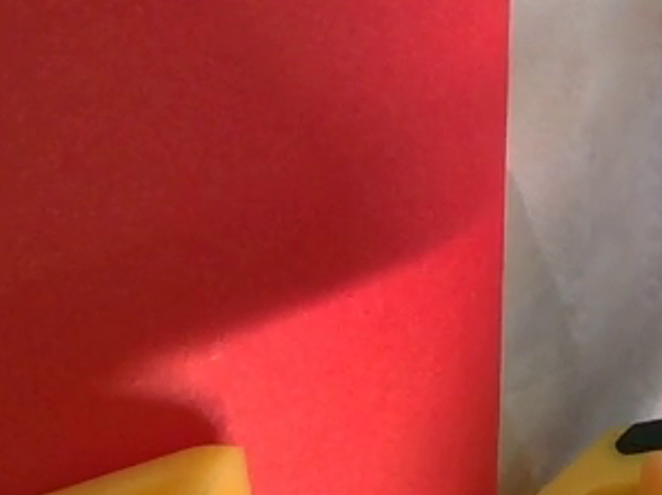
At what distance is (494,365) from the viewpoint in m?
0.135

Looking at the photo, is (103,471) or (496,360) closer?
(103,471)

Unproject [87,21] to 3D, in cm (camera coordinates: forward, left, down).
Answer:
(7.4, 2.0, -1.9)

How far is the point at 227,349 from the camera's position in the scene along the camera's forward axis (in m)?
0.095

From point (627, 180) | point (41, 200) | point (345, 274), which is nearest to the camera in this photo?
point (41, 200)

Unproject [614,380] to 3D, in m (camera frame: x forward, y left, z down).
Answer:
(0.172, -0.056, 0.027)

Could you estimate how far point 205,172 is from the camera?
86 millimetres

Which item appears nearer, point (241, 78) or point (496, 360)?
point (241, 78)

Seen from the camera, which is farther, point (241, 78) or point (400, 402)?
point (400, 402)

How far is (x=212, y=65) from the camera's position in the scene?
0.274 feet

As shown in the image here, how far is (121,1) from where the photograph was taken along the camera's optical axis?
75 millimetres

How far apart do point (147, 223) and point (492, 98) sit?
53mm

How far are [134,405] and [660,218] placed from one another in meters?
0.118

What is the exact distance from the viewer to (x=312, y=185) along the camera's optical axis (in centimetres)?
9.7

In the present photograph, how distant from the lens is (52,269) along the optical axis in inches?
3.09

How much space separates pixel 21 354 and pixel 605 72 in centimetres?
10.1

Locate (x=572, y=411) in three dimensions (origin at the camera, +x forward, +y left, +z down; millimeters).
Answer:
(162, -45, 31)

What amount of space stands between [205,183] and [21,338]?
21 millimetres

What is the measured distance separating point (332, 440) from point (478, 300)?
0.101 ft

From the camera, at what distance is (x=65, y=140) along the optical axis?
0.076m

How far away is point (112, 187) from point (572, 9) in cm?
7.9

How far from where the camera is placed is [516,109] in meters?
0.124

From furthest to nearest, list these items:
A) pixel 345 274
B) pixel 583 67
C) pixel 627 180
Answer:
pixel 627 180
pixel 583 67
pixel 345 274
